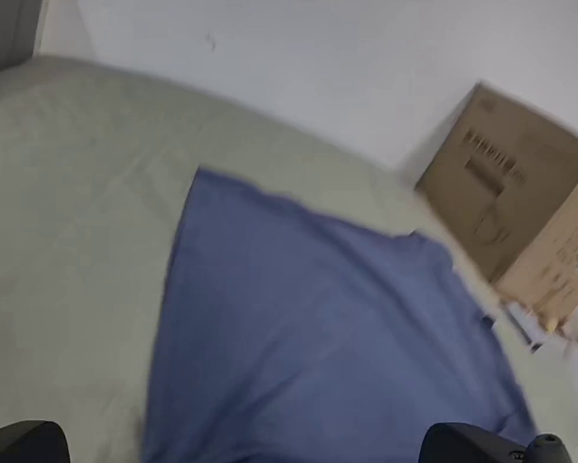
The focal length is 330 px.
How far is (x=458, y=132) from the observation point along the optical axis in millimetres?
1166

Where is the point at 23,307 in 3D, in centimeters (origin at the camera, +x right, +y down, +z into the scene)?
(-22.5, 6.0, 21.7)

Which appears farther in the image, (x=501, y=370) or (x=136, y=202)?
(x=501, y=370)

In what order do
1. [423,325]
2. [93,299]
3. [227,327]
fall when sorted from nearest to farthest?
[93,299]
[227,327]
[423,325]

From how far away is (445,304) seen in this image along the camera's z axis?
1.856 ft

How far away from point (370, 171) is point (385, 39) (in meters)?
0.464

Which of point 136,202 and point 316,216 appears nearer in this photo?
point 136,202

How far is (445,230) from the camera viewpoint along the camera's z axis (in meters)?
1.011

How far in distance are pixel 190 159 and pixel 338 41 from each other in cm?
74.4

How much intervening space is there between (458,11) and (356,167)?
2.342 ft

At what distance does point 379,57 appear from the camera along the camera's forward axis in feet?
3.391

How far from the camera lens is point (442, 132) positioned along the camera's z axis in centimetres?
121.3

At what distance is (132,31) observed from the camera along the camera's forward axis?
882mm

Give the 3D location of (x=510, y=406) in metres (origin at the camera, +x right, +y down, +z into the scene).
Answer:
(0.389, 0.280, 0.440)

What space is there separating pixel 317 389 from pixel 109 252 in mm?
255

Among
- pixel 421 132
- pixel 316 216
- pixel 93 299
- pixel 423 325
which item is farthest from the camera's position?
pixel 421 132

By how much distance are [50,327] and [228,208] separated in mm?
294

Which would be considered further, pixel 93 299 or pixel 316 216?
pixel 316 216

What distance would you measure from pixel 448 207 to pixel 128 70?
1.156 metres

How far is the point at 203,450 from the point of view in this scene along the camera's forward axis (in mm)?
204

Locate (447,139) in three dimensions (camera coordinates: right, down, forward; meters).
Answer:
(0.631, -0.374, 1.221)

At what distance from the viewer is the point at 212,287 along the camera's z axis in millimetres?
342

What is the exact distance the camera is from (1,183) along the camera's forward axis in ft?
1.009
